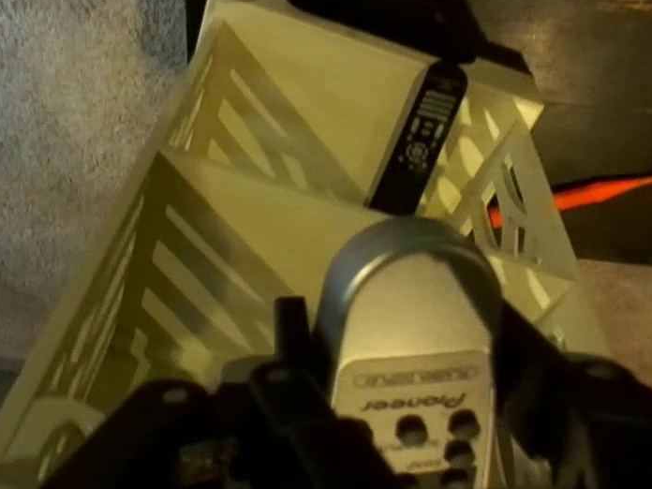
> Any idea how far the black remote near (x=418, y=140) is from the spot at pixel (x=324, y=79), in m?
The distance is about 0.137 metres.
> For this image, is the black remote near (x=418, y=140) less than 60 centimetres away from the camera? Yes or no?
No.
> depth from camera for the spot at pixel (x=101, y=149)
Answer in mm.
1515 millimetres, roughly.
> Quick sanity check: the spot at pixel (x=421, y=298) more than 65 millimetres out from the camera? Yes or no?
Yes.
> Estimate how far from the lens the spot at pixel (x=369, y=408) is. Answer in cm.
Looks like 14.8 centimetres.
